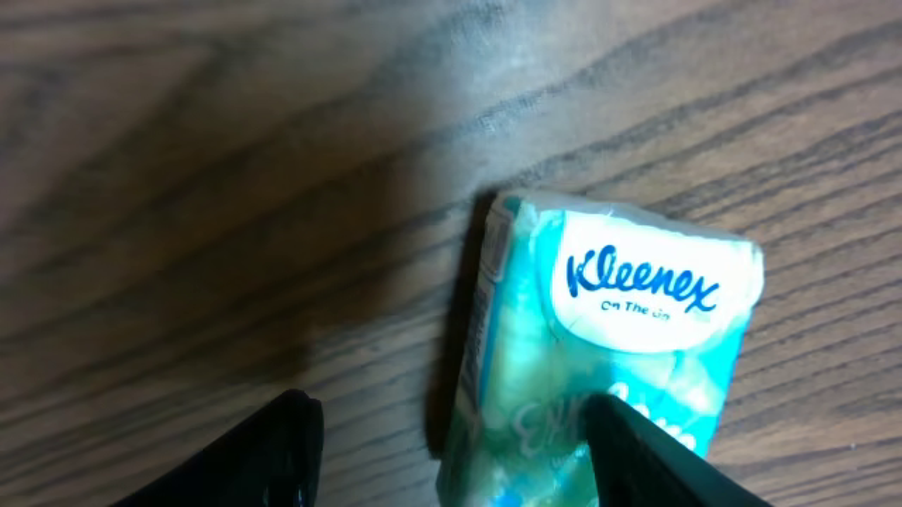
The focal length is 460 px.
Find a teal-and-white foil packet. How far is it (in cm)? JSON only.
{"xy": [618, 289], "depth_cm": 8.5}
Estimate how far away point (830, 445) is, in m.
0.134
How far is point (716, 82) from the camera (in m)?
0.103
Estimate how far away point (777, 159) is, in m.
0.109
